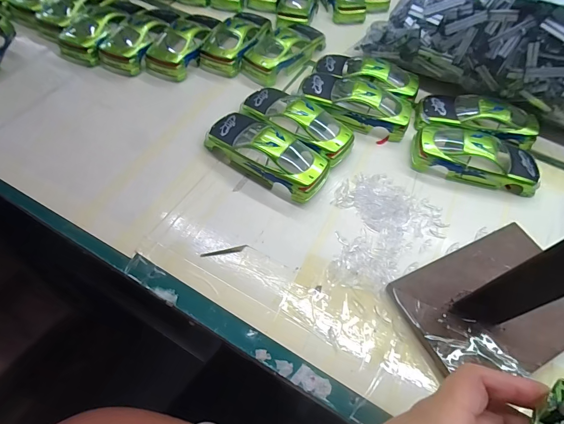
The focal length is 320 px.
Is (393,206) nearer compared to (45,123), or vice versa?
(393,206)

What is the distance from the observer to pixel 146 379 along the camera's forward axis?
0.937m

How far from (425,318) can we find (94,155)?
35.0cm

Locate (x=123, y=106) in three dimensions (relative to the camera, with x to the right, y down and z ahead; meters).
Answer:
(-0.183, -0.121, 0.374)

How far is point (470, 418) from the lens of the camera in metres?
0.145

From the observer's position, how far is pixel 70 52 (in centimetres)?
38.9

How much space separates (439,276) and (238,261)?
170 millimetres

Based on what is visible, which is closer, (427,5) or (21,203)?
(21,203)

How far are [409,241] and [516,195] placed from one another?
0.137 m

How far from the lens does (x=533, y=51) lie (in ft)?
1.082

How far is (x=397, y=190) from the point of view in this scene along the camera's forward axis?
0.328 metres

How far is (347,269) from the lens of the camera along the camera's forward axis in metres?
0.278

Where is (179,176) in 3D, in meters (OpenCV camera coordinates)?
(-0.102, -0.036, 0.320)

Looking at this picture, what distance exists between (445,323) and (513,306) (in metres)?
0.047

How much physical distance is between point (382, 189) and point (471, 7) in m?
0.215

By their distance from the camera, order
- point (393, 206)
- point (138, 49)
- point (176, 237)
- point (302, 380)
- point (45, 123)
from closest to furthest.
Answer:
point (302, 380)
point (176, 237)
point (393, 206)
point (45, 123)
point (138, 49)

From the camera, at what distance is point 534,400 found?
15.5cm

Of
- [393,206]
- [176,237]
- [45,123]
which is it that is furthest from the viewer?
[45,123]

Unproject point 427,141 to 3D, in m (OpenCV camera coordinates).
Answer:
(0.151, -0.072, 0.333)

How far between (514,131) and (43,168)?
0.496 m

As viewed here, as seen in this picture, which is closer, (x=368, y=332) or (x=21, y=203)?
(x=368, y=332)

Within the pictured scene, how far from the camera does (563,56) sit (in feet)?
1.051

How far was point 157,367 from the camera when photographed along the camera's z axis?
962 millimetres
